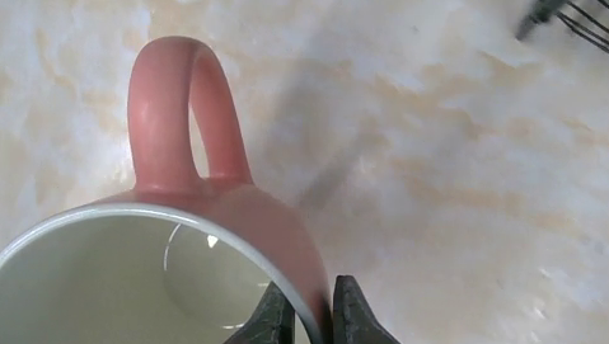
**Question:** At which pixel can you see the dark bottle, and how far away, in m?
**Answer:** I can't answer that: there isn't a dark bottle in the photo.

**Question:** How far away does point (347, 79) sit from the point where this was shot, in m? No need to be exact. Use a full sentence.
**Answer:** From the viewpoint of this photo, point (347, 79) is 0.24 meters away.

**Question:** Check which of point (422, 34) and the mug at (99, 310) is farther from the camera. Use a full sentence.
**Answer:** Between point (422, 34) and the mug at (99, 310), the more distant from the lens is point (422, 34).

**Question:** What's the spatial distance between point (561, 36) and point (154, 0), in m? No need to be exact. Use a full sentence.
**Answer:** The vector from point (561, 36) to point (154, 0) has a length of 0.18 meters.

